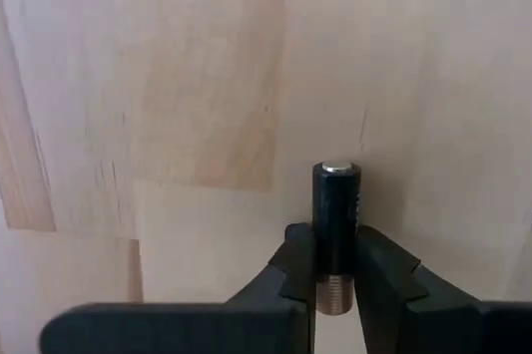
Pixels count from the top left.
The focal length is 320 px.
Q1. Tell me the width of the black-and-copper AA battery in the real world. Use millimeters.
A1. About 11 millimetres, judging by the image.

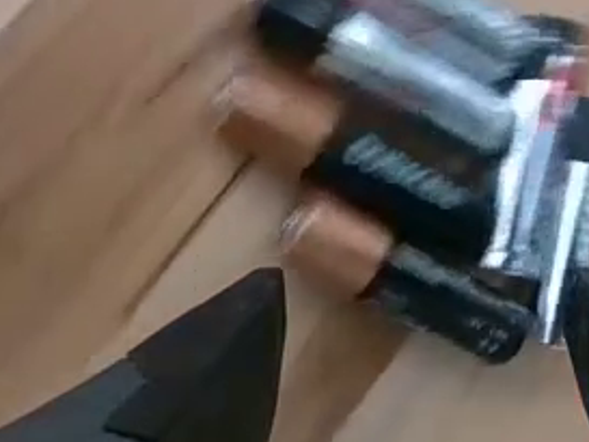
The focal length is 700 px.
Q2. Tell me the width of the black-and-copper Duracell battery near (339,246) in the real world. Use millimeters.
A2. About 12 millimetres, judging by the image.

